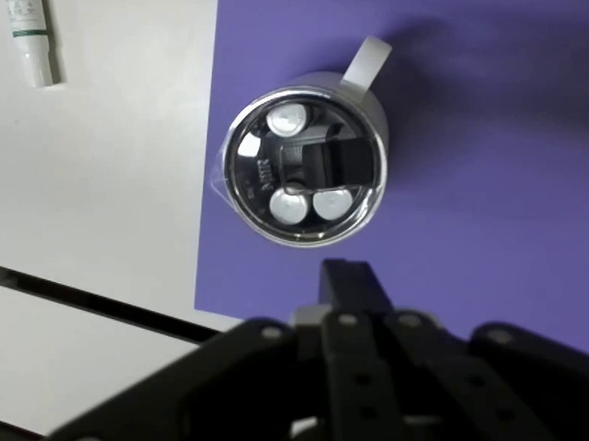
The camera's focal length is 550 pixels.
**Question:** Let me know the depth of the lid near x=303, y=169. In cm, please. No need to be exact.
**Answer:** That's 29 centimetres.

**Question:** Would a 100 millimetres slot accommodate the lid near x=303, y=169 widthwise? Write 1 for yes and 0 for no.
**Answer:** 1

